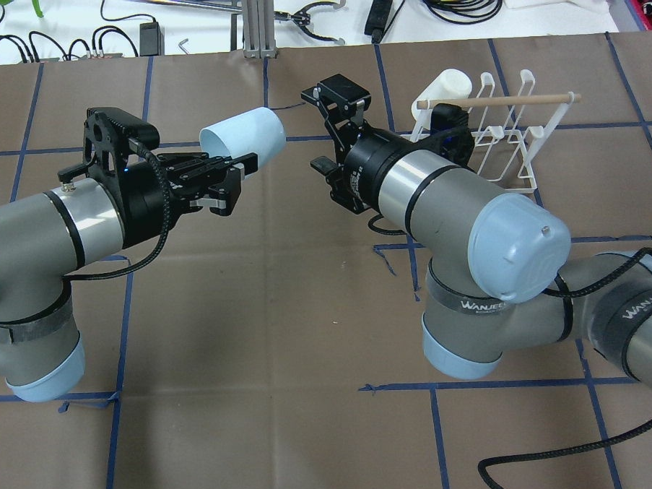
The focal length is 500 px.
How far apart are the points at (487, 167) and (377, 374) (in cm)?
44.1
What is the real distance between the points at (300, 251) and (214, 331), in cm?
20.6
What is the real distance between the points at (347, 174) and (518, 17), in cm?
97.5
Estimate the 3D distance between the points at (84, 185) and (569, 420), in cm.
74.8
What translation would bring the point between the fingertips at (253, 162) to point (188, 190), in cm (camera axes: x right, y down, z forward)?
-6.4, 4.4, -8.1
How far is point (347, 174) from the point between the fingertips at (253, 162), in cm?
12.3
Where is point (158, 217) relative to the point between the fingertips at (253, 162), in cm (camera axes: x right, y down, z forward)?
-8.9, 7.2, -10.4
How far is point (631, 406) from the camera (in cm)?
75.0
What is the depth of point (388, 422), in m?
0.759
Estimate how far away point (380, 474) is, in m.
0.729
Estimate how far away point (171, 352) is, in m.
0.822
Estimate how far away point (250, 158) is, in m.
0.568
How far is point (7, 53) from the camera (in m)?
1.228
